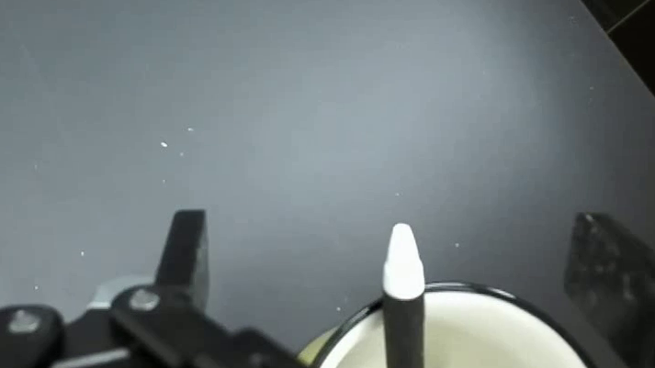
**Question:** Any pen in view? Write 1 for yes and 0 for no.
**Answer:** 1

